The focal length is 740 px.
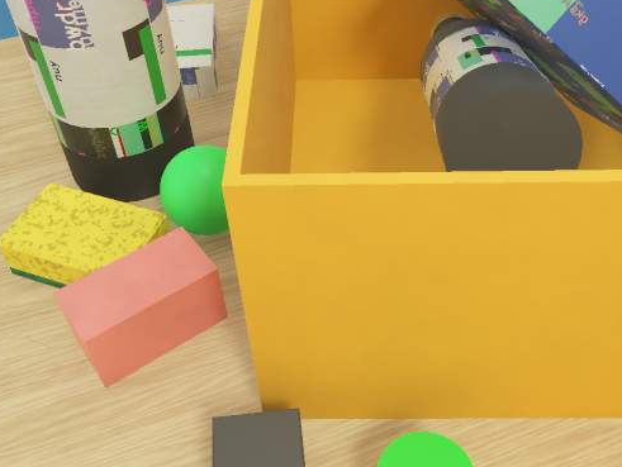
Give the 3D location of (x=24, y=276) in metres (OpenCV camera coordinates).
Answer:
(-0.177, 0.027, 0.462)

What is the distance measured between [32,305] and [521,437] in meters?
0.290

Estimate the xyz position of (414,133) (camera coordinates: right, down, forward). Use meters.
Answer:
(0.076, -0.073, 0.537)

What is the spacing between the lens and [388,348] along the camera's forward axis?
0.340 m

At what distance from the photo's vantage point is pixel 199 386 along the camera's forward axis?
406mm

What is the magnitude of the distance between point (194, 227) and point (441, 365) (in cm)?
18.2

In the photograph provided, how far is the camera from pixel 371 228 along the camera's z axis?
280mm

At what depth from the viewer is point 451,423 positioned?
384 mm

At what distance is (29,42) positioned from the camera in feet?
1.394

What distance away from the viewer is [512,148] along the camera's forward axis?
322 mm

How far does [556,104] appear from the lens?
31.2 centimetres

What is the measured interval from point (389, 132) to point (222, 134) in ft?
0.405

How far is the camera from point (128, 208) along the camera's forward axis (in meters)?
0.458

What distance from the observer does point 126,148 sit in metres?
0.472

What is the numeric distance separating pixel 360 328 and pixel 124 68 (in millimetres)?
217

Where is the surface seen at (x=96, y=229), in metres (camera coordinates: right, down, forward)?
(-0.128, -0.002, 0.447)

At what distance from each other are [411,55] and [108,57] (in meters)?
0.242

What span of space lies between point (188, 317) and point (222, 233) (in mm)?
84
